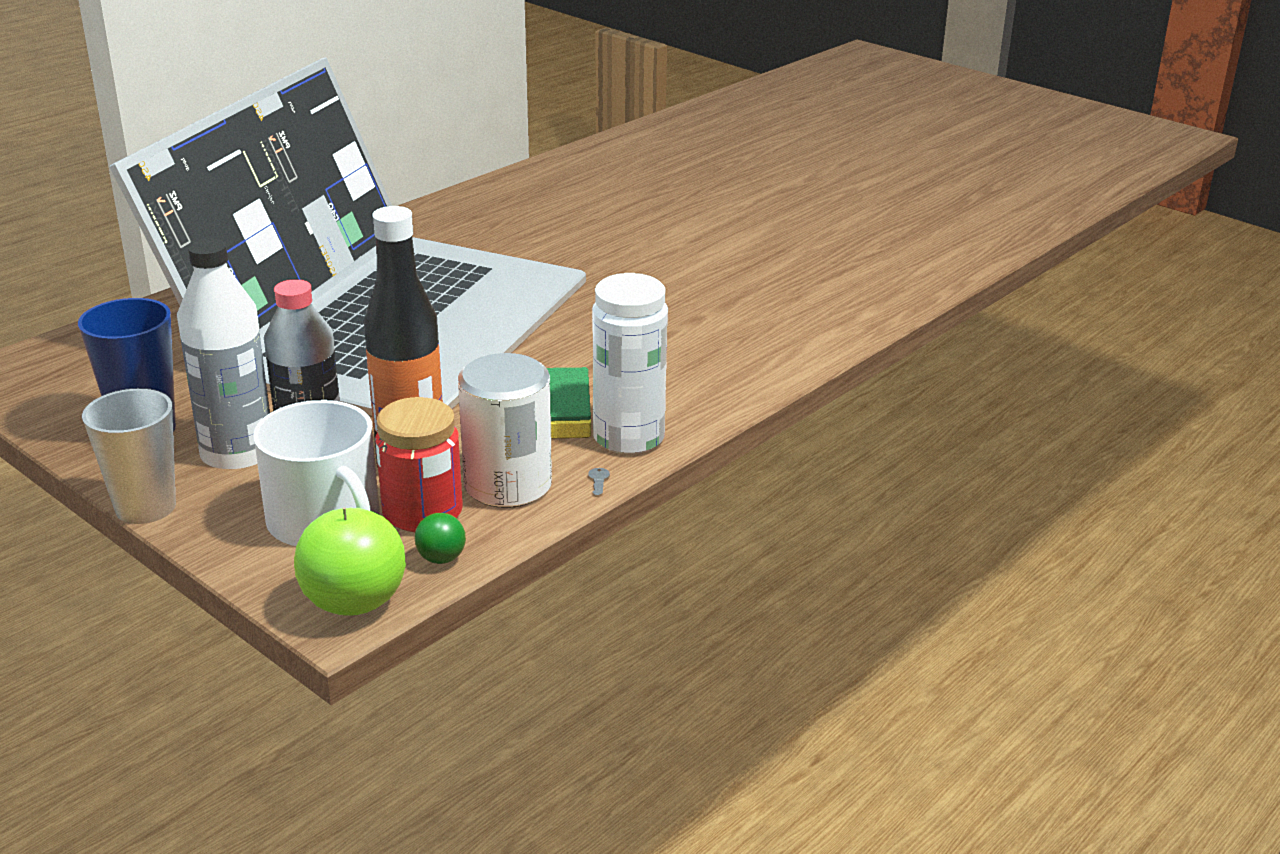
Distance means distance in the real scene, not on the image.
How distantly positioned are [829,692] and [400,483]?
4.092 feet

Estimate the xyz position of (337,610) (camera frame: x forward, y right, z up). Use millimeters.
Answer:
(1107, -221, -134)

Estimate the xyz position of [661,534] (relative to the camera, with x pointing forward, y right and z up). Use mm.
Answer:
(2640, 37, -187)

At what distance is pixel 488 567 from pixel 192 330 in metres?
0.314

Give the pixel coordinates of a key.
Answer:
(598,480)

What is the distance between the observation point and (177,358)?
1.470 meters

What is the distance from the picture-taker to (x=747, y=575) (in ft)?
8.339

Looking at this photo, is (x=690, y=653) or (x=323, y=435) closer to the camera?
(x=323, y=435)

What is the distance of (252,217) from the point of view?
149.3cm

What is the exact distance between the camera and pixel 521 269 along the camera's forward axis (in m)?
1.622

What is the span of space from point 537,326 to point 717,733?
2.962 ft

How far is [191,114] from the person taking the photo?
228.8 cm

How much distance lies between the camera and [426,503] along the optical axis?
1.205 meters

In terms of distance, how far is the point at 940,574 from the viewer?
255.0 centimetres

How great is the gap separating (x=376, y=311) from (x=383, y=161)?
4.736 feet

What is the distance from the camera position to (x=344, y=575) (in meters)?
1.088

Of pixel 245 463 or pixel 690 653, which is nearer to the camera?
pixel 245 463

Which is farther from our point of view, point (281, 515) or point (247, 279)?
point (247, 279)

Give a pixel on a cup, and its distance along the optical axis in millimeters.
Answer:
(130,352), 1277 millimeters
